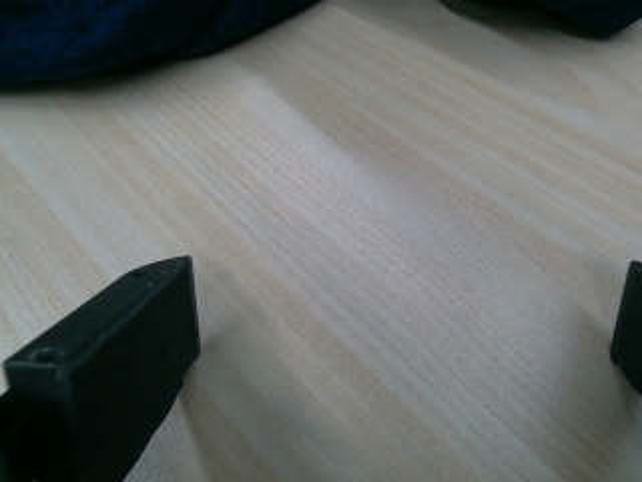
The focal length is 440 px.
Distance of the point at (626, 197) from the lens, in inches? 4.3 in
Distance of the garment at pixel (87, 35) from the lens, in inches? 5.5 in
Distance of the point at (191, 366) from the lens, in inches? 3.9 in
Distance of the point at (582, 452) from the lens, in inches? 3.4 in
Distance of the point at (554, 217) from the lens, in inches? 4.3 in
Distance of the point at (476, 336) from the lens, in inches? 3.8 in
